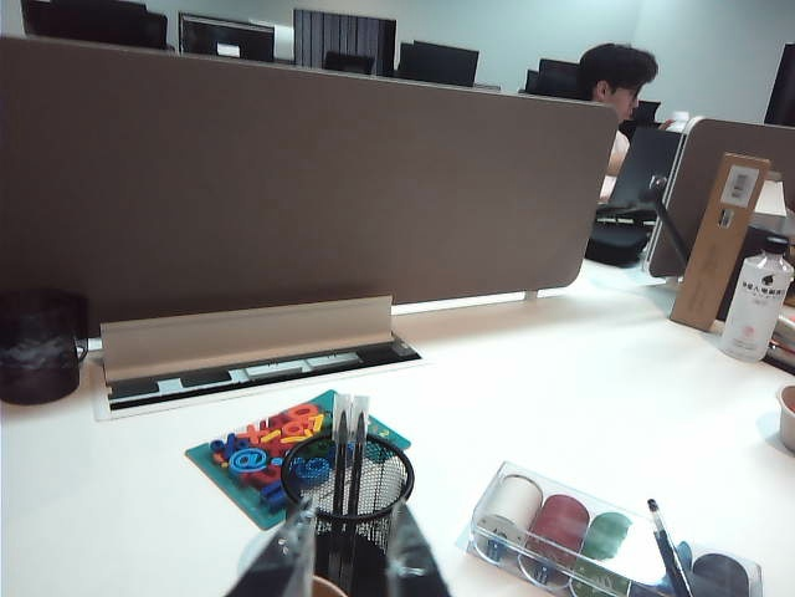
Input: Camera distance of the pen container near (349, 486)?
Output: 0.41 meters
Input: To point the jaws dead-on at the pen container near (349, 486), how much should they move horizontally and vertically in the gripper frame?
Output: 0.04 meters left, then 0.24 meters down
